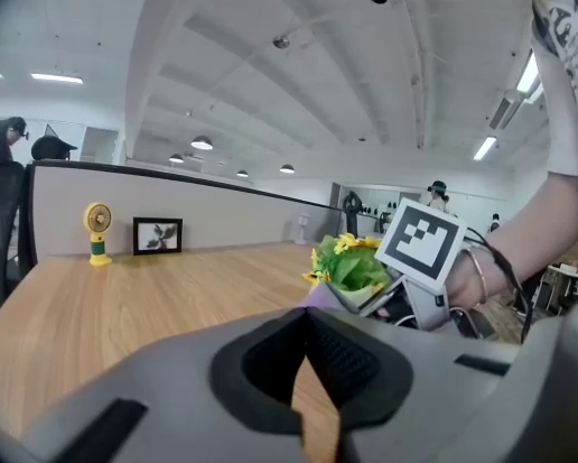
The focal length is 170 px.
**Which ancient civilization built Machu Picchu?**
The Inca

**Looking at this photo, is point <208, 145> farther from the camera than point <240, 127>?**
no

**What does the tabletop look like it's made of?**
Light-coloured wood

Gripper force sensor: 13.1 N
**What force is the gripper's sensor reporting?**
13.1 N

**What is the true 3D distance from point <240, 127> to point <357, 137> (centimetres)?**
367 centimeters

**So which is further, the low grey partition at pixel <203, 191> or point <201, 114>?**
point <201, 114>

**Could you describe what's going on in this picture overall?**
A gripper is held over a wooden table in a bright, open indoor space, with a small yellow fan, a framed picture and a bunch of yellow flowers with green leaves nearby. On the right, an arm reaches in beside a device carrying a square black-and-white marker. A low partition runs behind the table, and there are people in the background.

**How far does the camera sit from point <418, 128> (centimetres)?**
295 centimeters

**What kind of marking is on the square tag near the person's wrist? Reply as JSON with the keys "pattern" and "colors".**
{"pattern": "blocky square marker", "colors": ["black", "white"]}

